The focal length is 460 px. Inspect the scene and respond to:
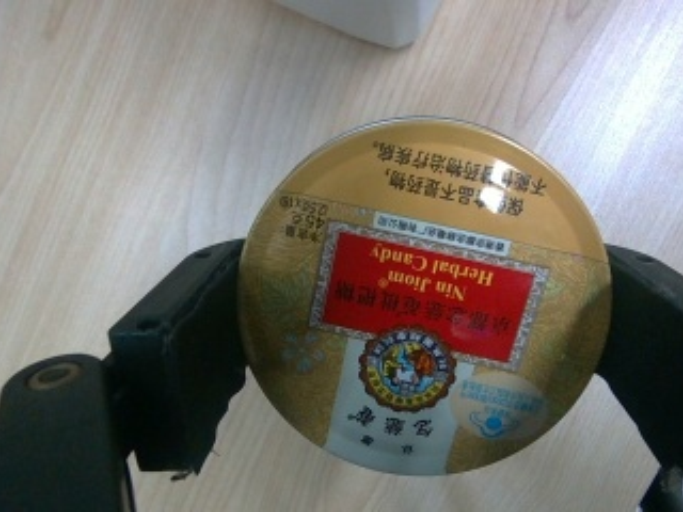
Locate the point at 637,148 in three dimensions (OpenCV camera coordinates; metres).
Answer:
(0.128, -0.047, 0.191)

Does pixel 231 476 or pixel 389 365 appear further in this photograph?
pixel 231 476

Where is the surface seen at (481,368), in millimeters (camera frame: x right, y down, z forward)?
(26, 21, 84)

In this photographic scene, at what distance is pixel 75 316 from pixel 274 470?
129mm

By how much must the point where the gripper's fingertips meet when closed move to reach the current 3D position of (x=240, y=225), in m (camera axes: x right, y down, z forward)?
(-0.066, -0.022, 0.114)

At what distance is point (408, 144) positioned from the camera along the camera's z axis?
79 mm

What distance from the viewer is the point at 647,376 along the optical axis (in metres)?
0.075

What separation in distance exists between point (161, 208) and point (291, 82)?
0.088 metres

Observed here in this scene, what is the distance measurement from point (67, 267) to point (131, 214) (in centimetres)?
4.5

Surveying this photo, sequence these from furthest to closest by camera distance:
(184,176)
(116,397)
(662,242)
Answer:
(184,176), (662,242), (116,397)

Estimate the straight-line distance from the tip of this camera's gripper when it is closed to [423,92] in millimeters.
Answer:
125

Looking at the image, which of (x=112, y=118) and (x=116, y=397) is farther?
(x=112, y=118)

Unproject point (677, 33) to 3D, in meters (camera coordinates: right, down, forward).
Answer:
(0.141, -0.094, 0.184)

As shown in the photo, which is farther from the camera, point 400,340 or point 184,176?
point 184,176

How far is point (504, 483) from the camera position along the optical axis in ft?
0.701

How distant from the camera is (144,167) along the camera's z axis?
0.233m

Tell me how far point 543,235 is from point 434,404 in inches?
1.46

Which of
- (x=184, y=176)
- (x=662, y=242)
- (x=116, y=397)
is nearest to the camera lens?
(x=116, y=397)

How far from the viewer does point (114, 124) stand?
23.4 cm

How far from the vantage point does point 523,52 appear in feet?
0.641

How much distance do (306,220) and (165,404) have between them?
0.121 ft

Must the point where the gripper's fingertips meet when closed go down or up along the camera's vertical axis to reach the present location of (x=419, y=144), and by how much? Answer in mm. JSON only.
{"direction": "up", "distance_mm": 27}

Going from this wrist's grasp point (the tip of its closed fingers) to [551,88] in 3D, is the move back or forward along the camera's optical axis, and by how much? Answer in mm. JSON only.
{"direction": "forward", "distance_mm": 82}

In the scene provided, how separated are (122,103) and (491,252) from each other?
214mm

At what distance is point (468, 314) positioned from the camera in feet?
0.271

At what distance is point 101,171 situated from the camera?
23.7 centimetres

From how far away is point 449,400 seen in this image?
0.086 metres
